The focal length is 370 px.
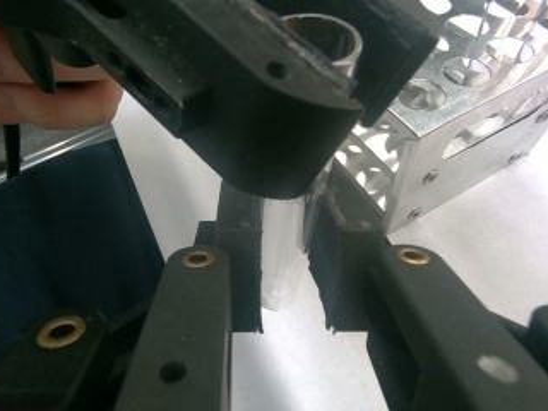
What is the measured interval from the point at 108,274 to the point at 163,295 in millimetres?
223

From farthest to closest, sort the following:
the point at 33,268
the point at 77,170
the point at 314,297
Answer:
the point at 77,170 > the point at 33,268 > the point at 314,297

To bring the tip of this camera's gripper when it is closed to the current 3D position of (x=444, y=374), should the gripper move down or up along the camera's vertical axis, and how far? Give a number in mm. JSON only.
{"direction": "down", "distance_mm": 16}

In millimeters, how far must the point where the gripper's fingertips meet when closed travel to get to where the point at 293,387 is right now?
90

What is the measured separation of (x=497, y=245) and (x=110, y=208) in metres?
0.26

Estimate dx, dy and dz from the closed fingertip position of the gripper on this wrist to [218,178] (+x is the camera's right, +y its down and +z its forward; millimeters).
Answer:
(-39, -23, 124)

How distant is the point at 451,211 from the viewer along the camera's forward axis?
206 mm

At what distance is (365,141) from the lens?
178 mm

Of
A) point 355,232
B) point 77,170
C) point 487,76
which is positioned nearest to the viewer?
point 355,232

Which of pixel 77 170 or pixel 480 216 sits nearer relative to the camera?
pixel 480 216

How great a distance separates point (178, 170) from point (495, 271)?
0.19m

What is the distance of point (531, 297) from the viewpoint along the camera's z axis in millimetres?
177

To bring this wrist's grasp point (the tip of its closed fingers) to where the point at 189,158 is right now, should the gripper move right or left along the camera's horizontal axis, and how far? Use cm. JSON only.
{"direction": "left", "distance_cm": 6.0}

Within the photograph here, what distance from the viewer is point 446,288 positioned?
0.07m

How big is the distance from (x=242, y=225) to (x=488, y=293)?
152 millimetres

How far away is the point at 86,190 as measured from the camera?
30.1cm

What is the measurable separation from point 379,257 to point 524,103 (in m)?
0.14

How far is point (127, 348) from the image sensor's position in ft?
0.21

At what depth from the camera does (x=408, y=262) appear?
2.88 inches

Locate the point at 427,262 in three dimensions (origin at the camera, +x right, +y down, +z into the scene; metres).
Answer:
(0.030, 0.011, 0.073)

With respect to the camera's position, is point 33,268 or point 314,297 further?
point 33,268

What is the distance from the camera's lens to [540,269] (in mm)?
184

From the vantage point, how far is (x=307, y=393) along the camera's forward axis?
16.2cm

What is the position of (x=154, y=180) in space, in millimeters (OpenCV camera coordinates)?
(-77, -16, 239)

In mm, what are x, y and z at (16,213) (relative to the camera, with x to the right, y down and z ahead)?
(-206, 6, 287)

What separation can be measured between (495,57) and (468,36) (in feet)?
0.06

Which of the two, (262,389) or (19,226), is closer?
(262,389)
